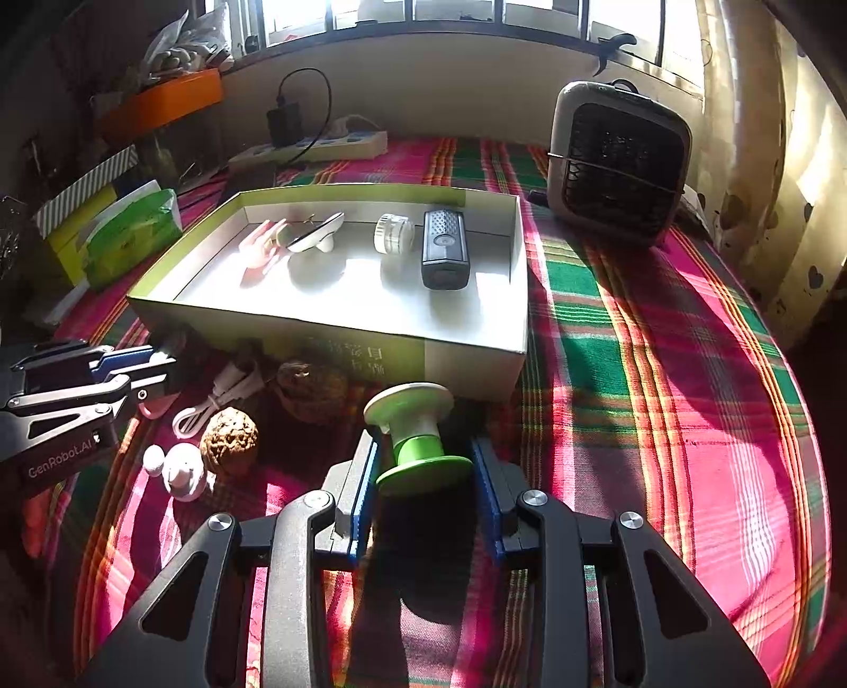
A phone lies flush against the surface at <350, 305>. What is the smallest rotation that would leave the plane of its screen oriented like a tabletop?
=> about 1 deg
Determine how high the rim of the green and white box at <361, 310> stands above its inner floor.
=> about 35 mm
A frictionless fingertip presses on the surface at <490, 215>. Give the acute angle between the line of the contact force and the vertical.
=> about 87 deg
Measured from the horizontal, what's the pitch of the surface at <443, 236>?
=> about 3 deg
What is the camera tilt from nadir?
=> about 41 deg
